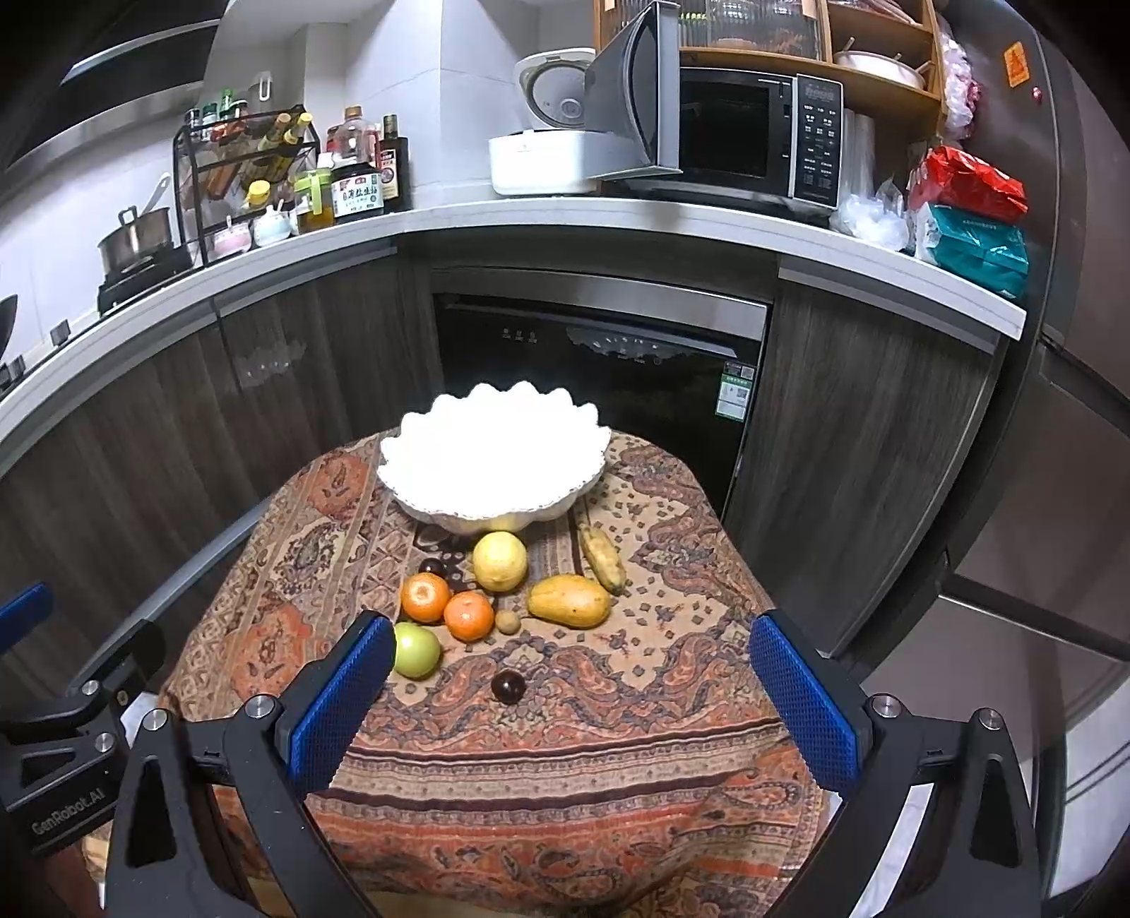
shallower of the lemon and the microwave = the lemon
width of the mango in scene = 4.9 centimeters
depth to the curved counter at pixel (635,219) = 47.4 centimeters
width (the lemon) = 5.5 centimeters
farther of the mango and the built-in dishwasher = the built-in dishwasher
